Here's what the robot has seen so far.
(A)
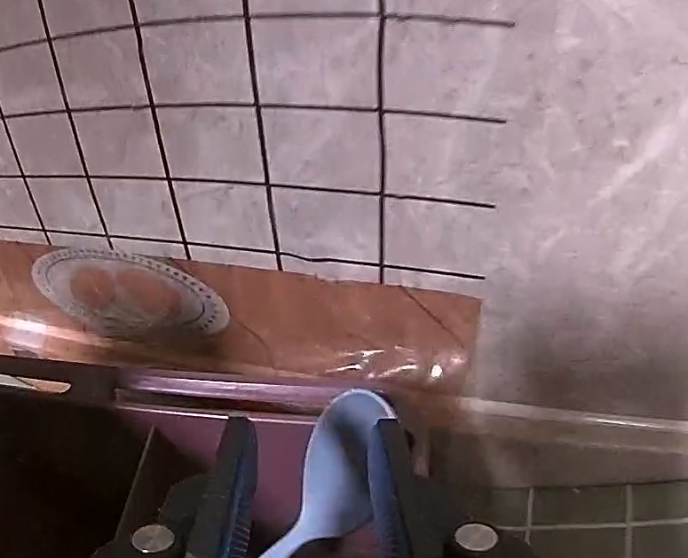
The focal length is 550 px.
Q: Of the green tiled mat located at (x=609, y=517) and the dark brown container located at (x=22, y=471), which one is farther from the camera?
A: The green tiled mat.
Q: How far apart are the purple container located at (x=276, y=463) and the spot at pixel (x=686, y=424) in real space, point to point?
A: 7.4 inches.
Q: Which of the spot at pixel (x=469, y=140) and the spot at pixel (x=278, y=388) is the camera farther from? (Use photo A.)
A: The spot at pixel (x=278, y=388).
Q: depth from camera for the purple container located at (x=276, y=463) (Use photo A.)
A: 7.1 inches.
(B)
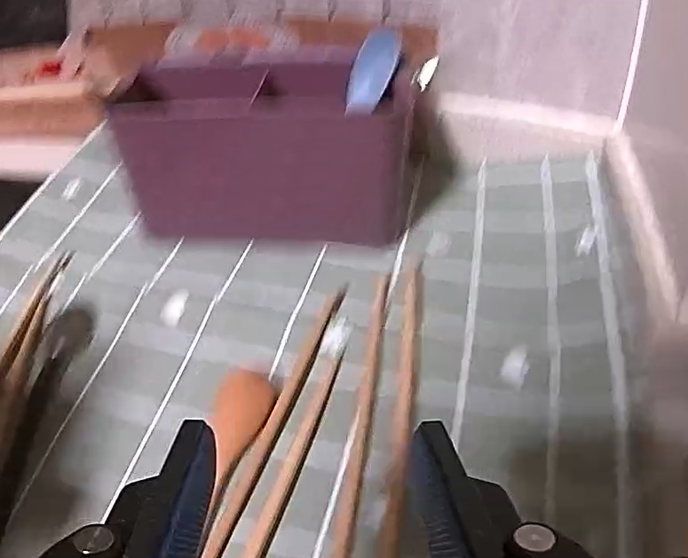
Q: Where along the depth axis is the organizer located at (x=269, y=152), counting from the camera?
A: 12.1 inches.
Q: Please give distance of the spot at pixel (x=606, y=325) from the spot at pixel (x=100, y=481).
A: 11.0 inches.
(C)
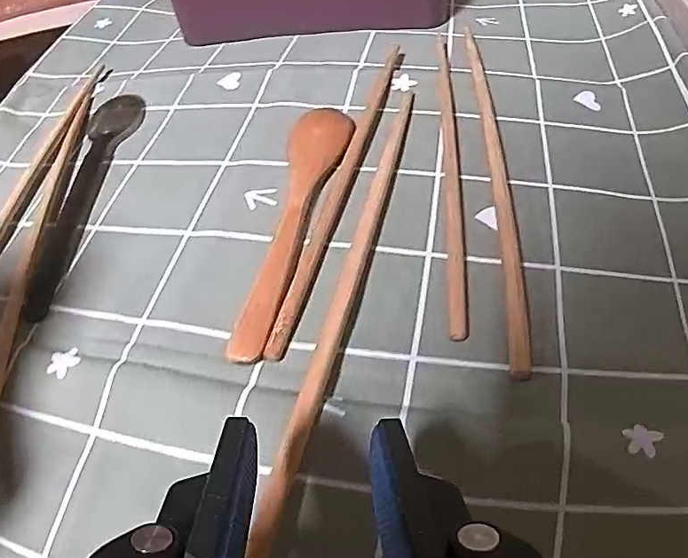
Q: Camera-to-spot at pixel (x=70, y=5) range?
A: 18.1 inches.
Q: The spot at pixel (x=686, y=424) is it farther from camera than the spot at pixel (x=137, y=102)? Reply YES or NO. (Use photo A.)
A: YES.
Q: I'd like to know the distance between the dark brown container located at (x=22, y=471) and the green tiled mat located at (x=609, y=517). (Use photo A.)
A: 10.3 inches.
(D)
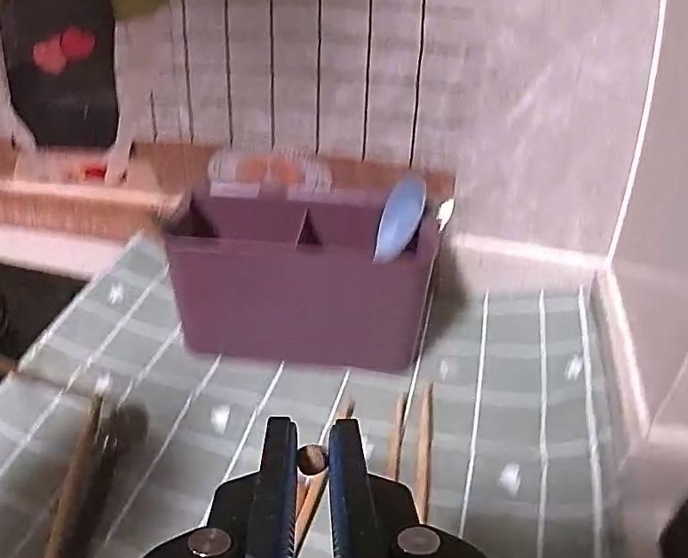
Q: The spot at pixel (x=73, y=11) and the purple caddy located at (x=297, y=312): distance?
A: 14.4 inches.
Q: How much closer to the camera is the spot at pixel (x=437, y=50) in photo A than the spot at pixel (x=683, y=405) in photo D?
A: 5.0 inches.
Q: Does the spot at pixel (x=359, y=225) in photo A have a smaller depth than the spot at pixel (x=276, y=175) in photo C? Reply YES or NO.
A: YES.
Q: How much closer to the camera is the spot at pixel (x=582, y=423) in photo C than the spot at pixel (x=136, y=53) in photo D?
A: 11.7 inches.
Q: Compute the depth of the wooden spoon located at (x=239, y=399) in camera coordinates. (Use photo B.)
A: 10.5 inches.
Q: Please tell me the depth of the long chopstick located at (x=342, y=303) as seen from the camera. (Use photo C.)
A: 7.5 inches.
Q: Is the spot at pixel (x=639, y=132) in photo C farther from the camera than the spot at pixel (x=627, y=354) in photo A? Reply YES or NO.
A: YES.
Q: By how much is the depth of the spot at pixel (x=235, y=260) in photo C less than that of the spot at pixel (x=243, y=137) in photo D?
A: 10.3 inches.
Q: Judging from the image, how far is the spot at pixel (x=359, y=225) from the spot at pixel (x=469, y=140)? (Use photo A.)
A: 2.0 inches.
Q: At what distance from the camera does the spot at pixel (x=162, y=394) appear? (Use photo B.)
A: 10.8 inches.
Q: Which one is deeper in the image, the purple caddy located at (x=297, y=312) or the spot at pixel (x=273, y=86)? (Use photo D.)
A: The spot at pixel (x=273, y=86).
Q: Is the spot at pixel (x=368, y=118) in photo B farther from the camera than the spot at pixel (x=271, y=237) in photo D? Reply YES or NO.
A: NO.
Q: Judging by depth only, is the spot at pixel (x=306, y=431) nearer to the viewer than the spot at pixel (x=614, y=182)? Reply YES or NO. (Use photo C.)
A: YES.
